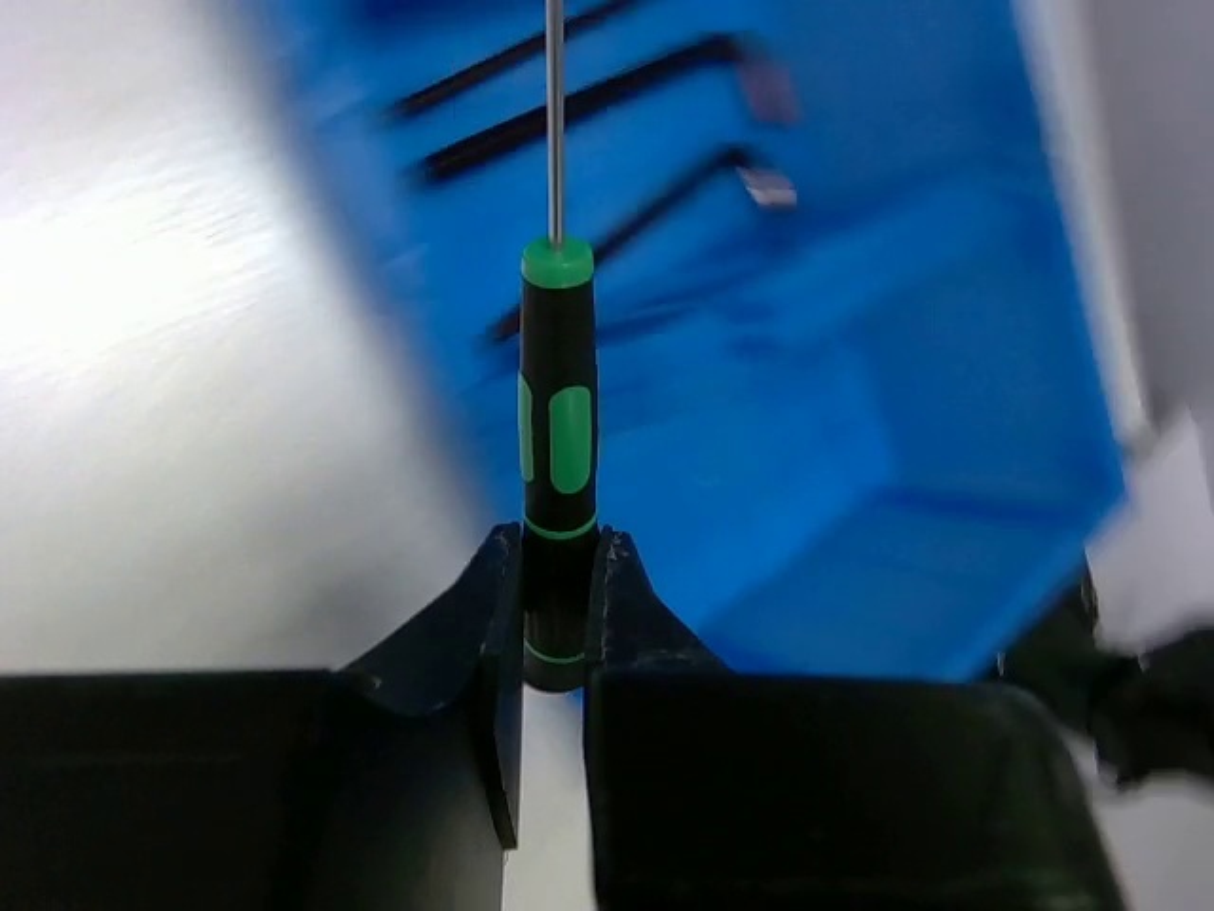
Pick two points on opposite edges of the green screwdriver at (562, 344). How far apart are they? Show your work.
Actual size ≈ 1.1 cm
Opposite edges: (521, 345), (593, 344)
Apparent size = sqrt((593 - 521)^2 + (345 - 344)^2) = 72 px
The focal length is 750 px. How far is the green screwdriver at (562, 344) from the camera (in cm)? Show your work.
Distance = focal length * actual size / apparent size = 750 * 1.1 / 72 = 11.5 cm
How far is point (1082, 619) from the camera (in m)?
0.43
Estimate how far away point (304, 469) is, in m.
0.26
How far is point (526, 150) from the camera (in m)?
0.29
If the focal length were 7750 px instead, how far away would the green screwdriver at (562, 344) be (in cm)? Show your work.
Distance = focal length * actual size / apparent size = 7750 * 1.1 / 72 = 118.4 cm
